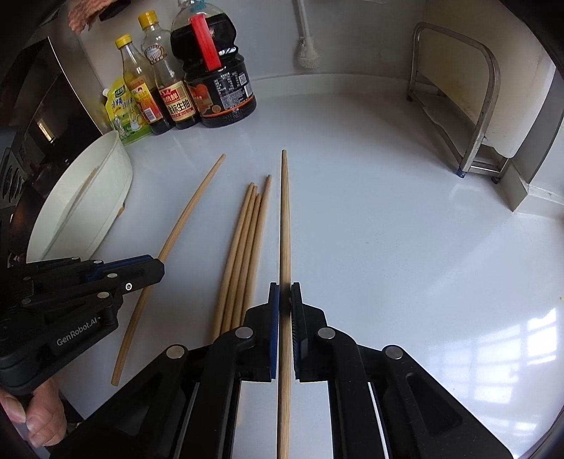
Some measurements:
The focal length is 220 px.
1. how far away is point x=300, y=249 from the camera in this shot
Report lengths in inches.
about 7.2 in
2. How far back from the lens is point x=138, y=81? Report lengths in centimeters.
about 24.4 cm
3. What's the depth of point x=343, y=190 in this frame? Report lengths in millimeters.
about 206 mm
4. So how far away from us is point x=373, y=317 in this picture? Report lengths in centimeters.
about 14.4 cm
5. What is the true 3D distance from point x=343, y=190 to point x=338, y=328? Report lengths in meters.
about 0.130 m
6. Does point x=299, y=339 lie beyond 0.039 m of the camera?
yep
